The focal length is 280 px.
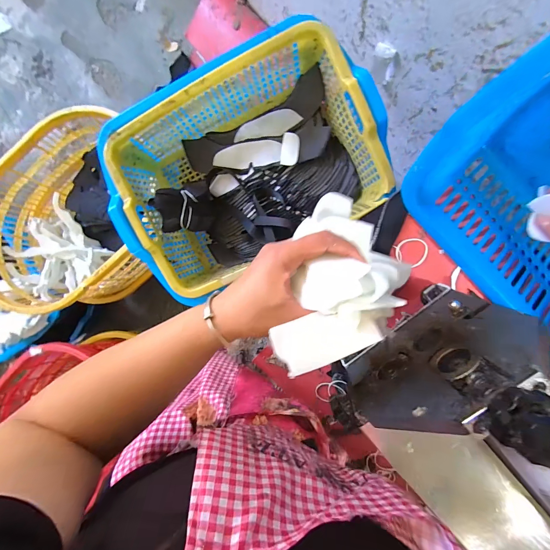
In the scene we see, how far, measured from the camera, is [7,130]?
1296 millimetres

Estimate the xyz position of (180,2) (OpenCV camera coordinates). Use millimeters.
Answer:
(-376, -1083, 1129)

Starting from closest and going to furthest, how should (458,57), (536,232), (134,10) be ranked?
(536,232) → (458,57) → (134,10)

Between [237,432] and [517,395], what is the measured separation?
212 millimetres

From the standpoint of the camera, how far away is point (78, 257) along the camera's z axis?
90.1 cm

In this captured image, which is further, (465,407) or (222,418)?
(222,418)

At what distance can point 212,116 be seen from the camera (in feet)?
2.042

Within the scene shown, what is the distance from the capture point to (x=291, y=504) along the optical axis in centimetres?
19.0

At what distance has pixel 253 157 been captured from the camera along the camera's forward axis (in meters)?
0.611

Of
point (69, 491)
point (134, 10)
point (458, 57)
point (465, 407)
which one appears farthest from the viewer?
point (134, 10)

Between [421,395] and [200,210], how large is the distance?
0.515 meters

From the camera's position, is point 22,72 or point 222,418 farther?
point 22,72

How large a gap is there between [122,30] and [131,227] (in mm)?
1139

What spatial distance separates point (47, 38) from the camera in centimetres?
120.5

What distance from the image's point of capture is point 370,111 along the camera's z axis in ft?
1.636

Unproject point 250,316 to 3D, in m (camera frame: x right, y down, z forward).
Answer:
(-0.020, 0.035, 0.243)

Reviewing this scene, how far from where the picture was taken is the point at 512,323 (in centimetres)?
27.2

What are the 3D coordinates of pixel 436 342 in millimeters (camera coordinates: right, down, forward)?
(190, 80, 334)

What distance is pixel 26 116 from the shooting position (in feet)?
4.185

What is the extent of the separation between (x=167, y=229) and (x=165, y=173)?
166 millimetres

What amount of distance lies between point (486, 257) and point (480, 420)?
32.1 centimetres

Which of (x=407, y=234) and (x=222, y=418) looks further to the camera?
(x=407, y=234)

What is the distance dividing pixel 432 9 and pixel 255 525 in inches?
30.79
